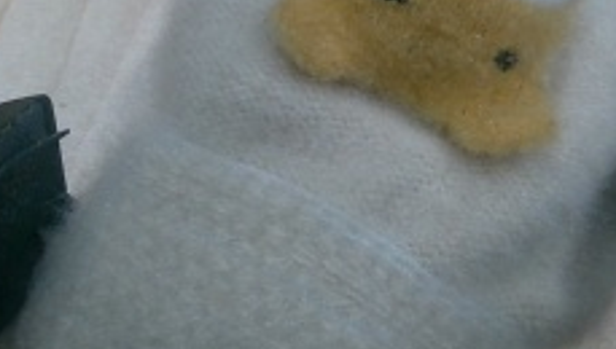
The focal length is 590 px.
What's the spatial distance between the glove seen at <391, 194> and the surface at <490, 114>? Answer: About 0.017 m.
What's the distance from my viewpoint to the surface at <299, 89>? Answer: Maybe 0.077 m.
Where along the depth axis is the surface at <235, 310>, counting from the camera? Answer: I'd say 0.071 m.
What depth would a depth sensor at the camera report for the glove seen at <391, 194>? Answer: I'd say 0.076 m.
